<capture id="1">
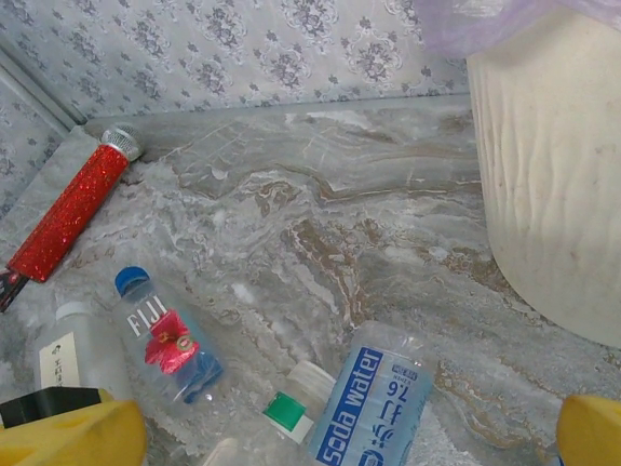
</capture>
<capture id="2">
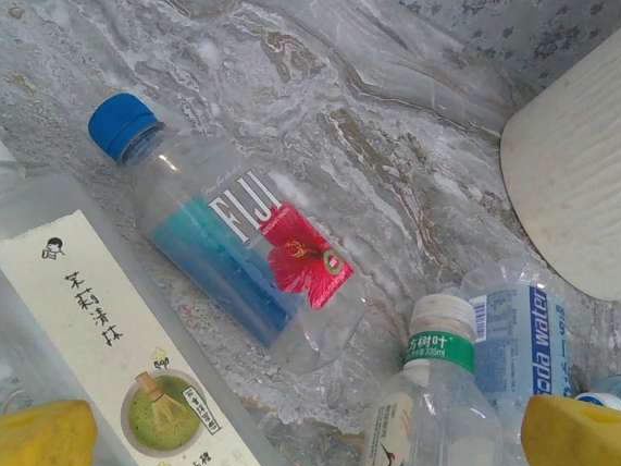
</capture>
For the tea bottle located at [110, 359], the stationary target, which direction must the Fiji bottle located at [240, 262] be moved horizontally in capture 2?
left
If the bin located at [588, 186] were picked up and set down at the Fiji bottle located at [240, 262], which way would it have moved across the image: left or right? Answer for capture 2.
left
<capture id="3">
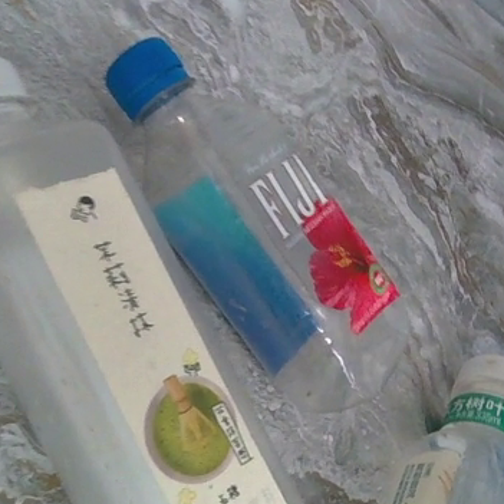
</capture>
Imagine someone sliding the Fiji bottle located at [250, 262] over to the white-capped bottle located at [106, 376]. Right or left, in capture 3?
left
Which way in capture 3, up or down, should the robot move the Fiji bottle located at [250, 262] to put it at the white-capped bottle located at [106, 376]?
down
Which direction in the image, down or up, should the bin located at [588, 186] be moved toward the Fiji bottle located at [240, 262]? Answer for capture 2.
down
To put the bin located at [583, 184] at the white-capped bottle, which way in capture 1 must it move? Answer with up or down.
down
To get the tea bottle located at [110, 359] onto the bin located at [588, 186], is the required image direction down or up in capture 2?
up
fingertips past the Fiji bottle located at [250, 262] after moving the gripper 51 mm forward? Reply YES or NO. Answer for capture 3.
NO
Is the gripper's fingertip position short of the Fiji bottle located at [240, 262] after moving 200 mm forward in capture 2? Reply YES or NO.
NO
